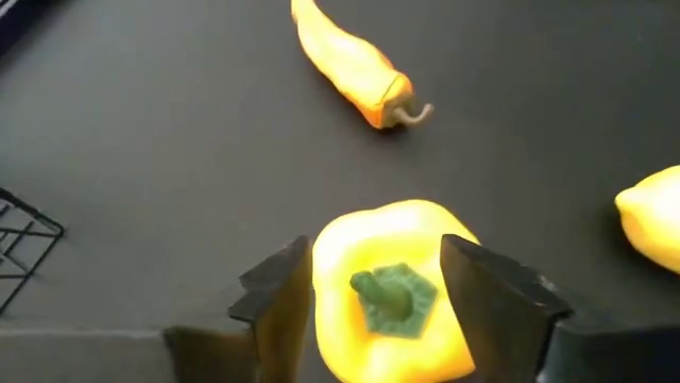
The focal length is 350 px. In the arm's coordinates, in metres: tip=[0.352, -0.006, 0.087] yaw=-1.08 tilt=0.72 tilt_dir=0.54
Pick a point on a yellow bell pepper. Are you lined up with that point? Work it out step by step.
Yellow bell pepper: at (388, 293)
Where the gripper would land if lowered straight down: (372, 265)
Error right in the picture: about 0.005 m
Error up in the picture: about -0.010 m
Picture right, in the arm's axes = (cos(yaw), sin(yaw)) = (cos(-1.08), sin(-1.08)) = (0.471, -0.882)
Picture up, in the arm's axes = (-sin(yaw), cos(yaw)) = (0.882, 0.471)
Move = error right * picture right + error up * picture up = 0.005 * (0.471, -0.882) + (-0.010) * (0.882, 0.471) = (-0.006, -0.009) m
Goal = tip + move = (0.352, -0.006) + (-0.006, -0.009) = (0.346, -0.015) m
Distance to move = sqrt((-0.006)^2 + (-0.009)^2) = 0.011 m
Lined up (within 0.02 m)? 0.011 < 0.02, so yes
